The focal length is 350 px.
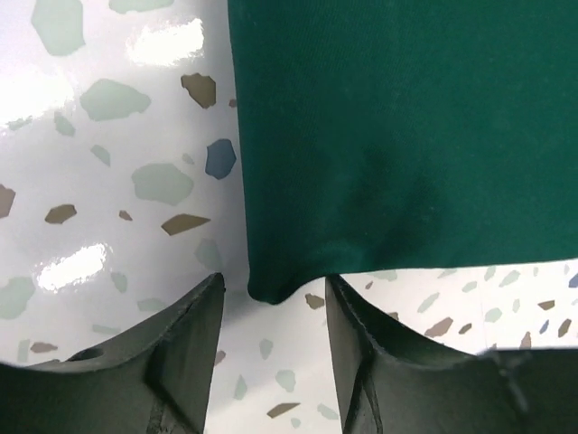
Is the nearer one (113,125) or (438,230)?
(113,125)

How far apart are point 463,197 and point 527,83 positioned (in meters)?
0.056

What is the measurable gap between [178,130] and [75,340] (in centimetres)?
9.4

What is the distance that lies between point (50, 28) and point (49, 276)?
0.276 ft

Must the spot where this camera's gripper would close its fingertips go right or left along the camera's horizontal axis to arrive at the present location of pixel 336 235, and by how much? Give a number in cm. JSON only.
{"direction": "right", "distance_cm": 2.6}

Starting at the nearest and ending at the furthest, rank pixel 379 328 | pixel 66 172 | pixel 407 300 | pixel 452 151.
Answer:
pixel 379 328 → pixel 66 172 → pixel 452 151 → pixel 407 300

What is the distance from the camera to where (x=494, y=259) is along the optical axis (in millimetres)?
192

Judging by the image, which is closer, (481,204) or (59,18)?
(59,18)

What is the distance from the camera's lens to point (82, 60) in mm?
112

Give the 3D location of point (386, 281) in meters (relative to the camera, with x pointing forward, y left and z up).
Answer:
(0.187, -0.048, -0.033)

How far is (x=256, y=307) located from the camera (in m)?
0.164

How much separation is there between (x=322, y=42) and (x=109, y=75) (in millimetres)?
72

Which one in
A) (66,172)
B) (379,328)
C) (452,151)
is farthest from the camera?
(452,151)

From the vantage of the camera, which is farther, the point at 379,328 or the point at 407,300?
the point at 407,300

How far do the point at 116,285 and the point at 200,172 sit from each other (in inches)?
2.20

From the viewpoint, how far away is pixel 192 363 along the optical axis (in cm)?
9.0

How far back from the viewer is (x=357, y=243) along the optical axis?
159mm

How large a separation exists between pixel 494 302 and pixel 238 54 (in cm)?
21.3

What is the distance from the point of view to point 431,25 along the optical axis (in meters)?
0.131

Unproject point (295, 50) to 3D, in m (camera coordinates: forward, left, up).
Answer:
(0.118, 0.000, 0.057)

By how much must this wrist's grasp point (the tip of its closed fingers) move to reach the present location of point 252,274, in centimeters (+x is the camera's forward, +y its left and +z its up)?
(0.6, 1.0, 0.1)

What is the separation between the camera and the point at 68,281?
132 mm

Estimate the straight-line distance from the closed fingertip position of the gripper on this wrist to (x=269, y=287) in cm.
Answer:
1.2

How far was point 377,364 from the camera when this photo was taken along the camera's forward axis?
0.197ft

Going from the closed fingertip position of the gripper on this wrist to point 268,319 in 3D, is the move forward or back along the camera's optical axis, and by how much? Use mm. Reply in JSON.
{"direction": "forward", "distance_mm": 21}

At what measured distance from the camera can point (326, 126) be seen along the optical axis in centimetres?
13.1

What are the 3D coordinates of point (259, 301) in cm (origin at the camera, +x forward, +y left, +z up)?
(16.3, 1.6, -3.8)
